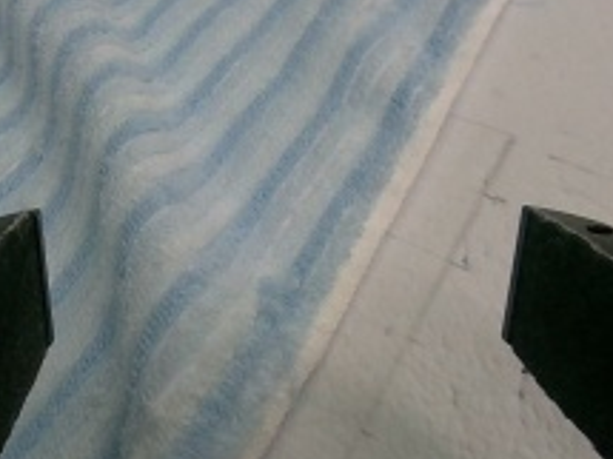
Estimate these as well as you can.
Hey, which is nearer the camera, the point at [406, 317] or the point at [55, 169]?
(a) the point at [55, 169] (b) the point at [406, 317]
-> (b)
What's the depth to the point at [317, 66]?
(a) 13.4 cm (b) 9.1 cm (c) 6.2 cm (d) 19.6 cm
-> (d)
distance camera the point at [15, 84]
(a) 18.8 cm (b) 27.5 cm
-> (a)
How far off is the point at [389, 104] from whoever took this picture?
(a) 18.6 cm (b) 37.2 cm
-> (a)
